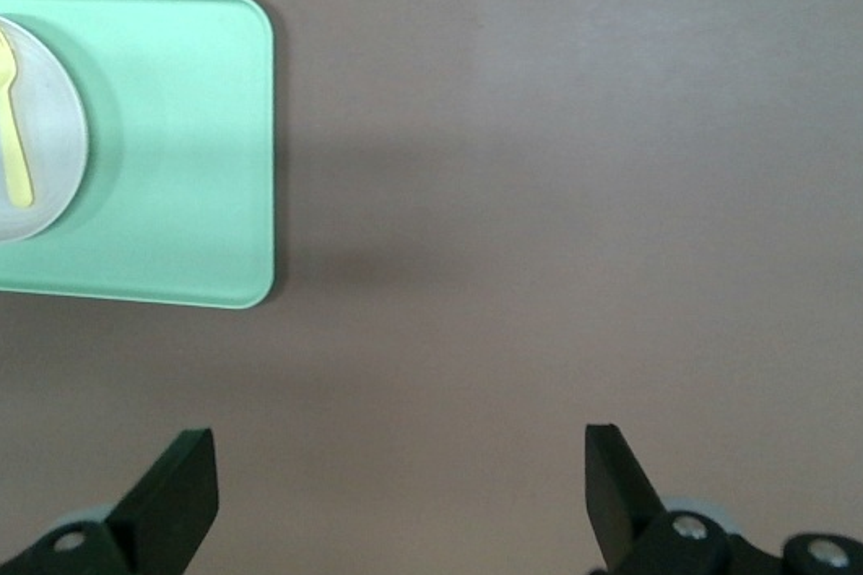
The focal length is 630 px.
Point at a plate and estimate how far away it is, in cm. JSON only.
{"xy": [46, 103], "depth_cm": 53.9}
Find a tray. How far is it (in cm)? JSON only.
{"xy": [166, 221], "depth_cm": 54.9}
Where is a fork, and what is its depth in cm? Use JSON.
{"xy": [0, 57], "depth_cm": 52.9}
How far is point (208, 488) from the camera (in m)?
0.15
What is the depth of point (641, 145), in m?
0.50
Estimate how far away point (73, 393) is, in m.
0.59
